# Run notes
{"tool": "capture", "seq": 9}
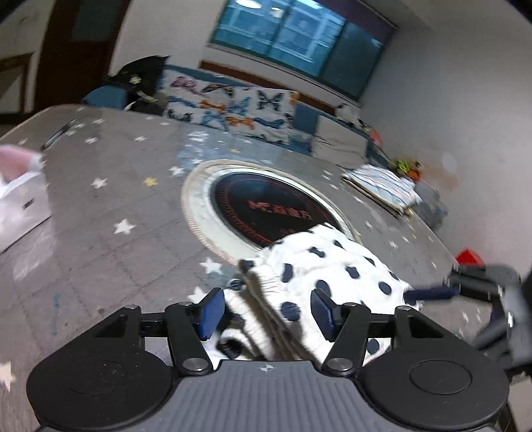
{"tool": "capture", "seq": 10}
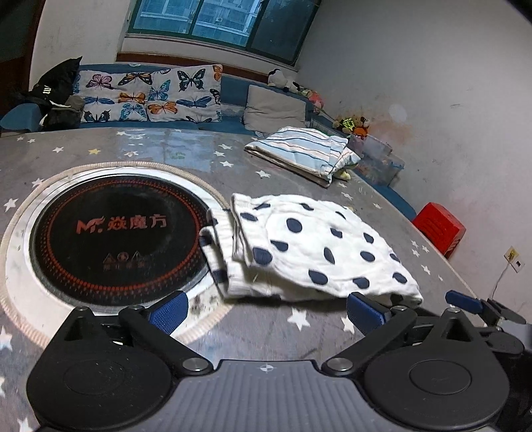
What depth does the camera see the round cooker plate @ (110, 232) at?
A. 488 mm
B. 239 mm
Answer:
B
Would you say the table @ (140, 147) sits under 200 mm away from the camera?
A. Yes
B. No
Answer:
B
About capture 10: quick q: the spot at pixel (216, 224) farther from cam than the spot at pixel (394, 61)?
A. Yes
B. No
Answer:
B
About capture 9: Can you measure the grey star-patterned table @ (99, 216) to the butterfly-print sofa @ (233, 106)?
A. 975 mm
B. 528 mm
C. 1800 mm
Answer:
C
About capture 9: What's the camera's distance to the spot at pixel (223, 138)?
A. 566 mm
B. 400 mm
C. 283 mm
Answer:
A
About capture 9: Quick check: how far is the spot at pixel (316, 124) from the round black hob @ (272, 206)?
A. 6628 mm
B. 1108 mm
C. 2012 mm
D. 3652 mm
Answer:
C
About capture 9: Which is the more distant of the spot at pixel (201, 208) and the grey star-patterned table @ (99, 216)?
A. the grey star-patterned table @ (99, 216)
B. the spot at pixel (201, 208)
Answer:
B
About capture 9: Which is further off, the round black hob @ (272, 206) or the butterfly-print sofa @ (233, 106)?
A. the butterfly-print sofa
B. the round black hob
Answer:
A
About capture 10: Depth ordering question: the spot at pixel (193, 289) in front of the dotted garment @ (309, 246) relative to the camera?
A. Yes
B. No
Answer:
A
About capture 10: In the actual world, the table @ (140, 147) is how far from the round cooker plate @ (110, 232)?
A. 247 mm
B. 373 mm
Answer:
A
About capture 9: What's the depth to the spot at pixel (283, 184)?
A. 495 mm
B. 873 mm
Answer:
A
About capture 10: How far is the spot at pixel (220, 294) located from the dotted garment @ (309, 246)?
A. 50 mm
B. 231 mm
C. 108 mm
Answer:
C
